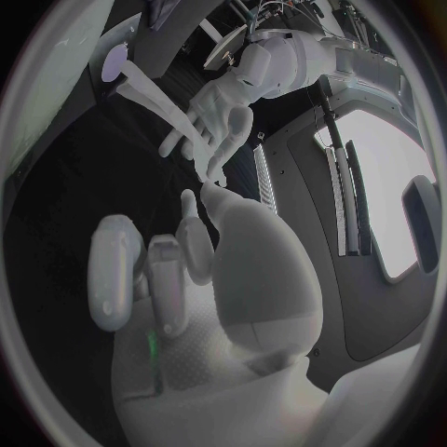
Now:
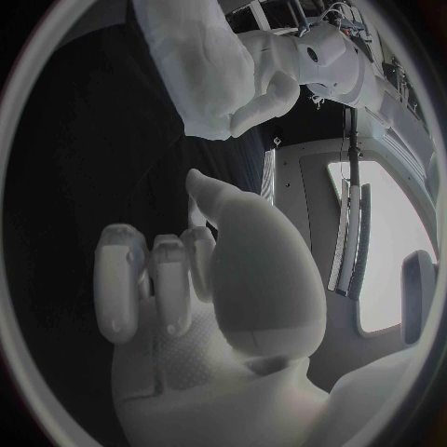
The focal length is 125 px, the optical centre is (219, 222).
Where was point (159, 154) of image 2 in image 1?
[158, 199]
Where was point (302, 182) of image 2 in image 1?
[294, 163]
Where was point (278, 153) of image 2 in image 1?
[265, 146]
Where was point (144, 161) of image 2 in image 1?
[147, 211]
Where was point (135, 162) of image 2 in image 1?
[139, 215]
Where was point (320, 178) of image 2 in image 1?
[310, 151]
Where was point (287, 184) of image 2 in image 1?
[281, 172]
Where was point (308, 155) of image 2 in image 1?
[293, 135]
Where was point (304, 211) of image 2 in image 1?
[304, 190]
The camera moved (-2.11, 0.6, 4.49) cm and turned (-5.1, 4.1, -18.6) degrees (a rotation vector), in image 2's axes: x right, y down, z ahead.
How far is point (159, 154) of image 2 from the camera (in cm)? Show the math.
Same point in image 1: (158, 199)
Lens distortion: too large to triangulate
Depth by eye ~ 51.2 cm
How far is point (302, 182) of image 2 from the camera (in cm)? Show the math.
Same point in image 1: (294, 163)
Lens distortion: too large to triangulate
Depth by eye ~ 160.1 cm
